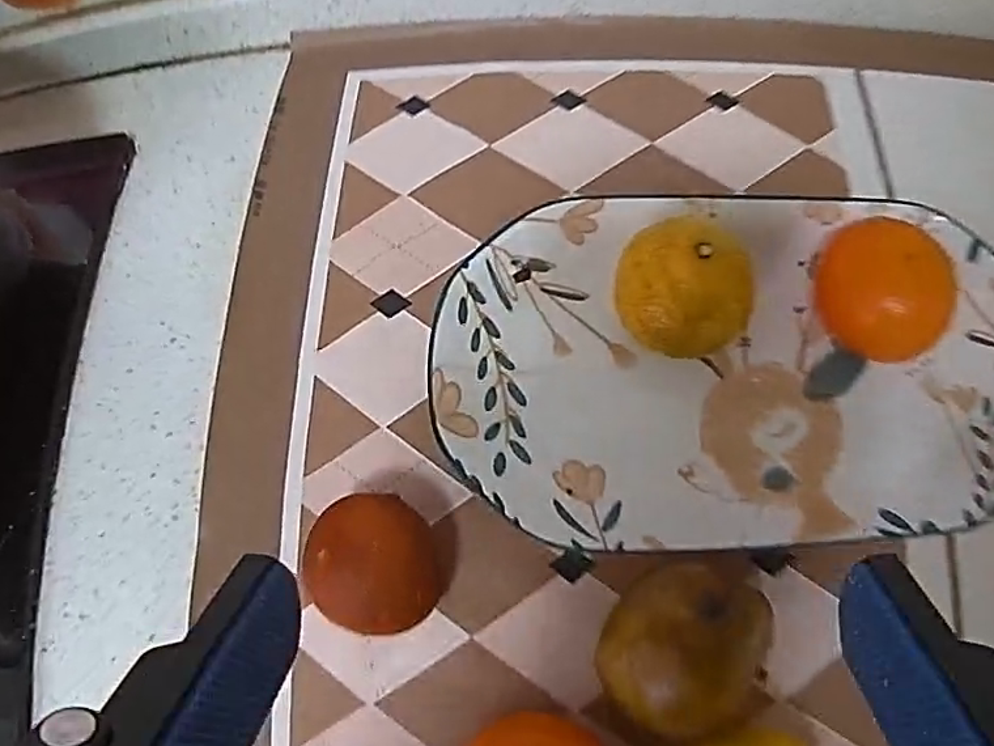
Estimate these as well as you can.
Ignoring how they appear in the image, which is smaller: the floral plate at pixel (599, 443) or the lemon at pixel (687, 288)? The lemon.
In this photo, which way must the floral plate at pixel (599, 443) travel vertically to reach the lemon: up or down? Up.
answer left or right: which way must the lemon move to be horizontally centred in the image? Left.
